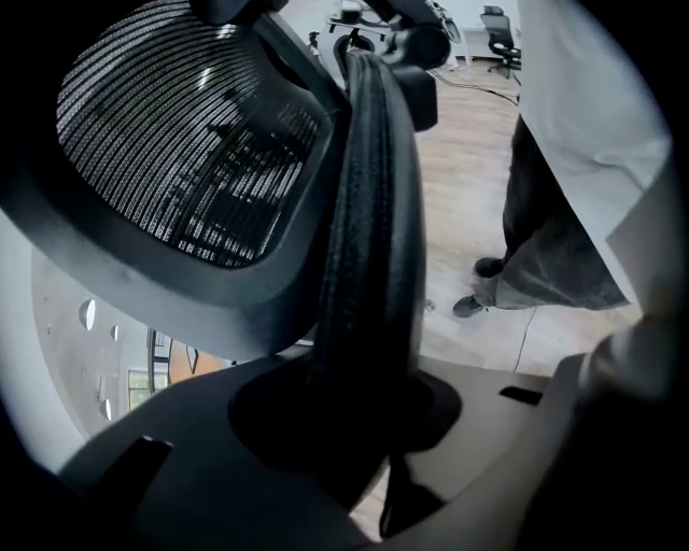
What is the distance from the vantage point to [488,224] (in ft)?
2.639

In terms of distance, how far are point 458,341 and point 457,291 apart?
0.950 ft

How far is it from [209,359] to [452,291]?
130.8 centimetres

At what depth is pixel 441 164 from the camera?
1.055 m

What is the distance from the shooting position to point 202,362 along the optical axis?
1.928 feet

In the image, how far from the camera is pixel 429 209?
3.392 feet

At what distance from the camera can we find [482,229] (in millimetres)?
817

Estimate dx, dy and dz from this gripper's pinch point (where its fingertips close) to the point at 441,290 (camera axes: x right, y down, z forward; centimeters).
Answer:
(58.3, 5.4, 76.7)

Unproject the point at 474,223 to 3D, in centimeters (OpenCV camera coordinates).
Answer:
(84.6, -31.4, 85.4)

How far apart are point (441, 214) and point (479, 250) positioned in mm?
345

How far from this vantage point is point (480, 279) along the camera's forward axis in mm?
774

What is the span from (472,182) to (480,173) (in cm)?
12.0

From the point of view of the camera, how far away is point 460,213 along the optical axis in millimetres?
913

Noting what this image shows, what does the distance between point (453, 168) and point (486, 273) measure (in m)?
0.863

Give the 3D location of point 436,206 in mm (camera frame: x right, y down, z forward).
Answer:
(665, -468, 1010)

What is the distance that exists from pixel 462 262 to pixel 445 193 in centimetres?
53.4

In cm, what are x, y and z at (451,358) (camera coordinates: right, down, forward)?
(60.9, 48.7, 74.4)

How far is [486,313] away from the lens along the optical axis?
0.716 m

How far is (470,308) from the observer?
73.0cm

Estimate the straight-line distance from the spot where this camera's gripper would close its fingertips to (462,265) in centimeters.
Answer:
102.7

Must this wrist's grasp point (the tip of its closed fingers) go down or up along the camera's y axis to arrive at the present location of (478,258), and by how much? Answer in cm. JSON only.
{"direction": "up", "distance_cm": 13.2}
